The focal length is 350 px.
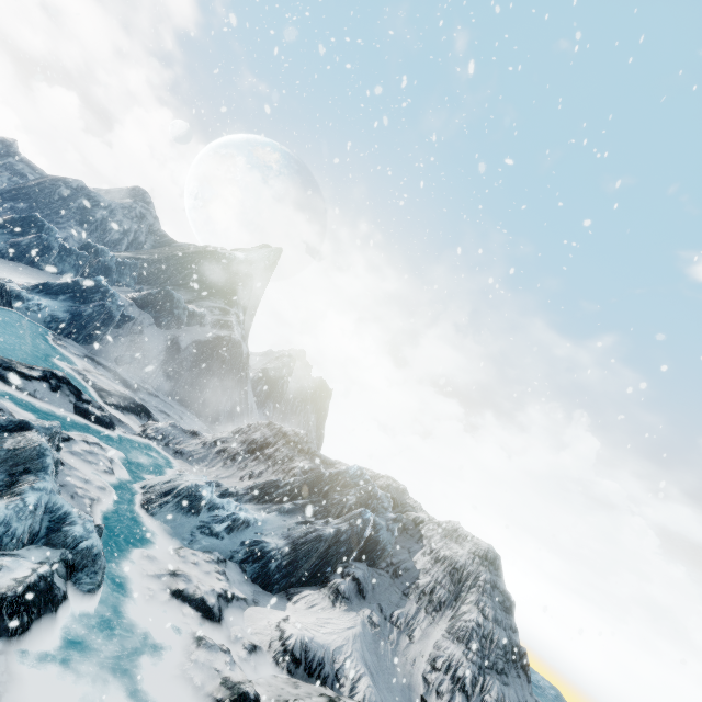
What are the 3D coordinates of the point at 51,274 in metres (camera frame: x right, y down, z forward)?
(-33.97, -8.63, 39.75)

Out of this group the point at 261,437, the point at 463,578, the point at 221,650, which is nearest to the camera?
the point at 221,650

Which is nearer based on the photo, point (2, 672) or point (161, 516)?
point (2, 672)

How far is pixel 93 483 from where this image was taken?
10344 millimetres

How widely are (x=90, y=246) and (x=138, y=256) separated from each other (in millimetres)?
8246

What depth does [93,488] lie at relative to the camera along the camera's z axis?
33.1 ft

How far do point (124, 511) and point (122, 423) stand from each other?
8370 mm

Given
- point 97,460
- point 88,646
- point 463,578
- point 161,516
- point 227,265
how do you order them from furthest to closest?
point 227,265, point 463,578, point 97,460, point 161,516, point 88,646

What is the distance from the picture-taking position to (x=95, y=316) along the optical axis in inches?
1293

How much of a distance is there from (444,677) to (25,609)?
1099cm

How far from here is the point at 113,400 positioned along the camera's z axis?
20531 mm

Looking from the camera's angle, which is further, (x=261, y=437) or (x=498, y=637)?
(x=261, y=437)

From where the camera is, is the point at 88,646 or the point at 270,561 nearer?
the point at 88,646

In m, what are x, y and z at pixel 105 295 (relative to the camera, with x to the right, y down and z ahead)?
(-24.42, -5.52, 34.97)

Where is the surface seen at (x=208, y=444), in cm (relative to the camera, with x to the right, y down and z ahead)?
(-845, 558, 2088)

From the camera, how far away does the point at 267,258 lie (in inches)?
2840

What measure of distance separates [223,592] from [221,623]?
1.02 m

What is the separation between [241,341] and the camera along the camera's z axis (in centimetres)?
5306

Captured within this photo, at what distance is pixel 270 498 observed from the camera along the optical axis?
15539 mm

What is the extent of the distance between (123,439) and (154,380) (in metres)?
21.4

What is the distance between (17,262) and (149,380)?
19.3 metres

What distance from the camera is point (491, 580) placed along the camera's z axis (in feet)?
44.7

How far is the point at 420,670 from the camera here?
10.6 m
